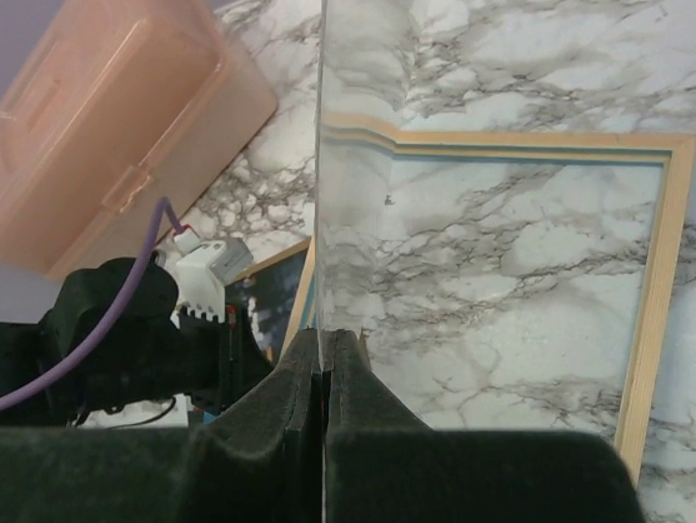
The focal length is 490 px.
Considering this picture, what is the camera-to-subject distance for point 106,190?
2.053ft

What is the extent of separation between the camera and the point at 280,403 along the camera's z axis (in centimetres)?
8.6

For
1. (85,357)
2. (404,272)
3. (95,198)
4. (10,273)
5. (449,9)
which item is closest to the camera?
(85,357)

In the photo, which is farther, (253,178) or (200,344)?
(253,178)

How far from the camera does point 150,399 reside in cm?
37.8

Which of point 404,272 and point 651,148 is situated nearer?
point 651,148

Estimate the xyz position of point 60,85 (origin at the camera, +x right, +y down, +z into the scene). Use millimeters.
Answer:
(-342, -209, 583)

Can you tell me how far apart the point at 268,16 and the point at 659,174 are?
57.1 cm

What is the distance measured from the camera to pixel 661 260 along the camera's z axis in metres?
0.39

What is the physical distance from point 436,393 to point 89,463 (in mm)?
467

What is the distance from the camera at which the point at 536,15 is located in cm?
49.6

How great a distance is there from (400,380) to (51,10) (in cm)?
83.3

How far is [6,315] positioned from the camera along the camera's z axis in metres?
0.77

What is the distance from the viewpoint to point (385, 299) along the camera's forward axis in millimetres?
523

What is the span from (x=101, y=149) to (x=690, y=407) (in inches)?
25.15

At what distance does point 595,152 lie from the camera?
1.434 ft

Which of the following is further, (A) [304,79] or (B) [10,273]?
(B) [10,273]

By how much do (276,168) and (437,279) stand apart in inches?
11.02

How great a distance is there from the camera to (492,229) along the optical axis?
0.47 meters

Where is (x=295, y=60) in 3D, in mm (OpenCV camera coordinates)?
(-72, -274, 675)

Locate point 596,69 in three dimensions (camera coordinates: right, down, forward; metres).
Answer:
(0.229, -0.177, 0.452)

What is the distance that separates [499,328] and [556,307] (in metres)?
0.05

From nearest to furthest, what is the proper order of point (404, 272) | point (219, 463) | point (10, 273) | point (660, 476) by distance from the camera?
point (219, 463) → point (660, 476) → point (404, 272) → point (10, 273)
